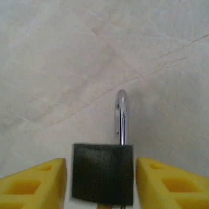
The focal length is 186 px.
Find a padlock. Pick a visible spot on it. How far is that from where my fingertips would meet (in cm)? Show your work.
Where the fingertips would meet: at (100, 167), depth ≈ 9.3 cm
Padlock: at (102, 175), depth ≈ 8.5 cm
Ahead = object depth - fingertip depth = 8.5 - 9.3 = -0.8 cm
Right of the fingertips ≈ 0.1 cm
Down from the fingertips ≈ 0.1 cm
Straight-line distance = √(ahead² + right² + down²) = √((-0.8)² + 0.1² + 0.1²) = 0.8 cm
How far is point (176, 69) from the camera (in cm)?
11.6
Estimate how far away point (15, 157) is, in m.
0.167
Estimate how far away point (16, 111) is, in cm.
16.4
